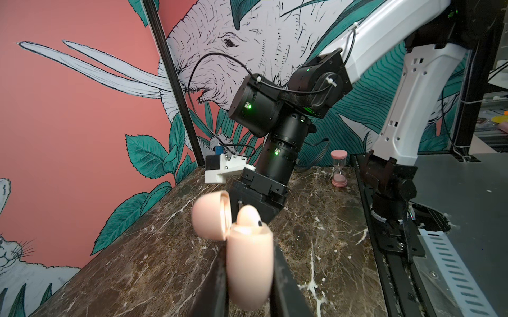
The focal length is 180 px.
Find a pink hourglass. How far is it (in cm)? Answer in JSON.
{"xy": [339, 154], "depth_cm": 52.2}
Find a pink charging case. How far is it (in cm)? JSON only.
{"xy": [247, 234], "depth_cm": 7.2}
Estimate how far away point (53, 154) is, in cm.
48.6
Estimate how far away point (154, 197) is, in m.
0.749
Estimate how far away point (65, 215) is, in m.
0.501
